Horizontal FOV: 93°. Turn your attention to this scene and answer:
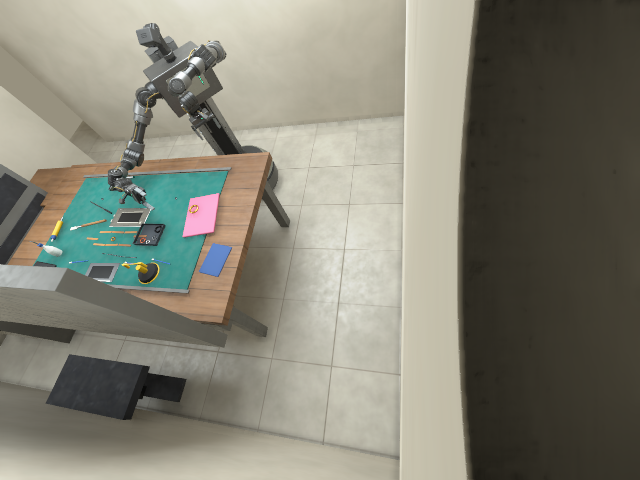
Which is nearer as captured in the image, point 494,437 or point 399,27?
point 494,437

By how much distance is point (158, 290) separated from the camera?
1.62 meters

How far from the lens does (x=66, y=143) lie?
3.15 metres

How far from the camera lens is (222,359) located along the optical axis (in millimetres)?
2147

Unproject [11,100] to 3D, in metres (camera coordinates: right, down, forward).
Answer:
(-2.748, -1.243, 2.703)

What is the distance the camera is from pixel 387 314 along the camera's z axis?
6.680 ft

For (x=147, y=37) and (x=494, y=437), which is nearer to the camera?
(x=494, y=437)

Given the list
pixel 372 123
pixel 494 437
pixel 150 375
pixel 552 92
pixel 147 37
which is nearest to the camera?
pixel 552 92

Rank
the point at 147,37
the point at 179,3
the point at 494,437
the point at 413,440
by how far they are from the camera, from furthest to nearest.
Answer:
the point at 179,3, the point at 147,37, the point at 494,437, the point at 413,440

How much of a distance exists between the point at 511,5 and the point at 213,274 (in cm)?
160.3

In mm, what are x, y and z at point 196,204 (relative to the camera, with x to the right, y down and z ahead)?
(-755, -217, 1854)

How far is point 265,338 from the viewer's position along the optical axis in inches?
84.58

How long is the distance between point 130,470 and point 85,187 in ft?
6.81

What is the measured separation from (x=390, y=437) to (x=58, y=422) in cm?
161.3

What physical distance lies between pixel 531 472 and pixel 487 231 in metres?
0.15

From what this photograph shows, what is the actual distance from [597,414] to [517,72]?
17.4 cm

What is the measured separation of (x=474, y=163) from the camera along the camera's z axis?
27.9 cm

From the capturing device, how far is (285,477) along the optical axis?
1009 millimetres

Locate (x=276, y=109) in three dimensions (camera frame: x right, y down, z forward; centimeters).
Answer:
(-43.0, -129.1, 300.1)

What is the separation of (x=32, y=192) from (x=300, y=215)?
6.530 feet

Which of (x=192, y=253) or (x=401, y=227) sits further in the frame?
(x=401, y=227)

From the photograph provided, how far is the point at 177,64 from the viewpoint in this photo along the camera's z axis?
70.29 inches

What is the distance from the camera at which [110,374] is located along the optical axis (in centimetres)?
173.7
